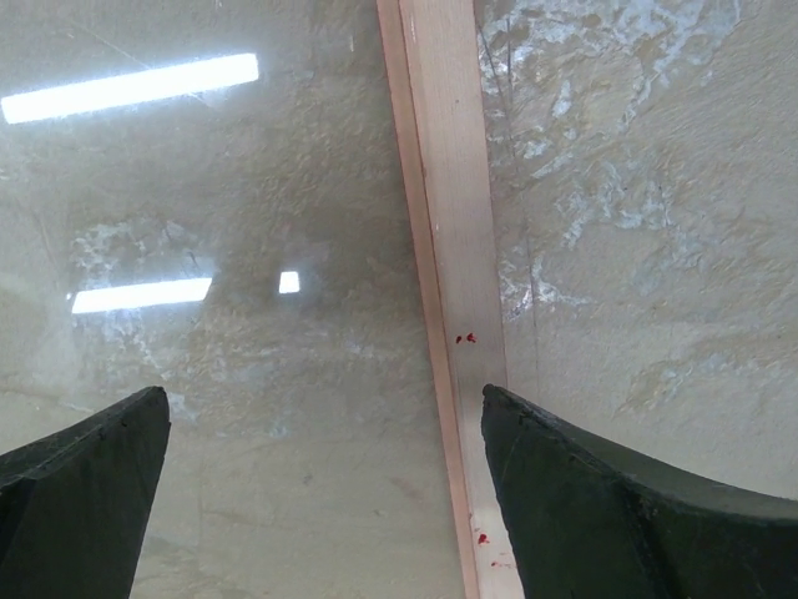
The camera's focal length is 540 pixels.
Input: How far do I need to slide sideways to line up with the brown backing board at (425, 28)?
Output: Right by 2.7 centimetres
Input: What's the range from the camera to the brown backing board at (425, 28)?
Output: Roughly 14.1 centimetres
